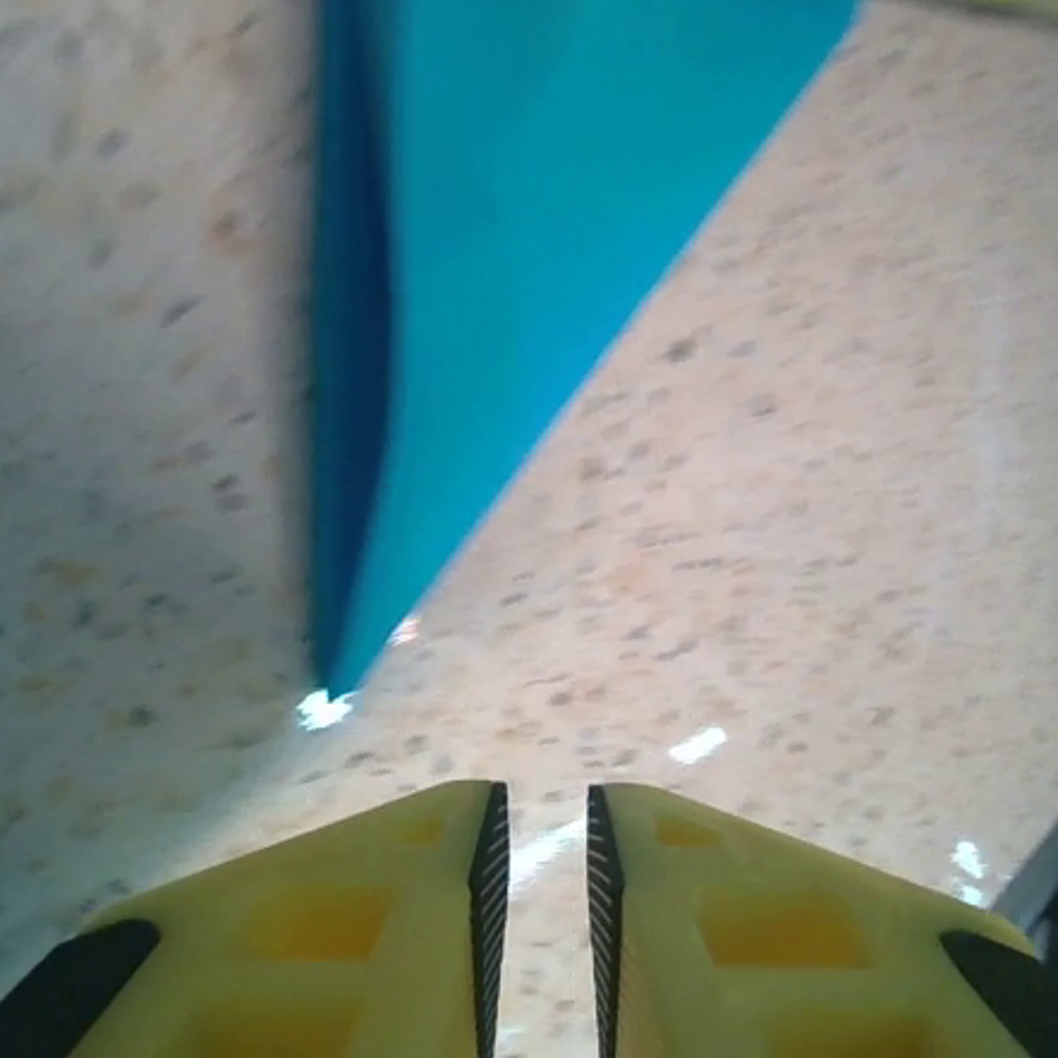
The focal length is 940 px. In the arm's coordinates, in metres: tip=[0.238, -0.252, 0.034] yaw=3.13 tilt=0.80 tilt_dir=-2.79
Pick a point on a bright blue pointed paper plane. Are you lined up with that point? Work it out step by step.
Bright blue pointed paper plane: at (554, 82)
Where the gripper would land if lowered straight down: (399, 734)
Offset right in the image ≈ 0.023 m
Offset up in the image ≈ 0.075 m
Image right, in the arm's axes = (cos(yaw), sin(yaw)) = (cos(3.13), sin(3.13)) = (-1.000, 0.012)
Image up, in the arm's axes = (-sin(yaw), cos(yaw)) = (-0.012, -1.000)
Move = offset right × image right + offset up × image up = 0.023 × (-1.000, 0.012) + 0.075 × (-0.012, -1.000) = (-0.024, -0.075) m
Target = tip + move = (0.238, -0.252) + (-0.024, -0.075) = (0.214, -0.327) m
Distance to move = √((-0.024)² + (-0.075)²) = 0.079 m
Lined up (within 0.02 m)? 0.079 ≥ 0.02, so no
